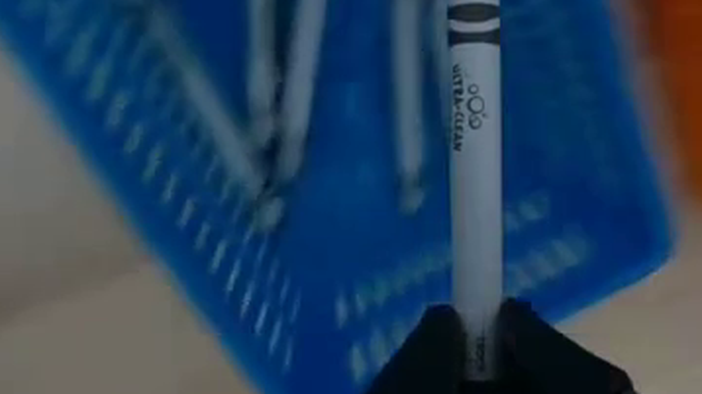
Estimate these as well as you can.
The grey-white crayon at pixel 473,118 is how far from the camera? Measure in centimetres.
About 9.0 cm

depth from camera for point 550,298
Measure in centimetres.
About 16.7 cm

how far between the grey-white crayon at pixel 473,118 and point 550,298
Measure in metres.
About 0.093 m

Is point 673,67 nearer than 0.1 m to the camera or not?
No

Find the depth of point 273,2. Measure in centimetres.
About 18.0 cm

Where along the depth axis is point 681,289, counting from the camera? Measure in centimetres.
About 24.0 cm

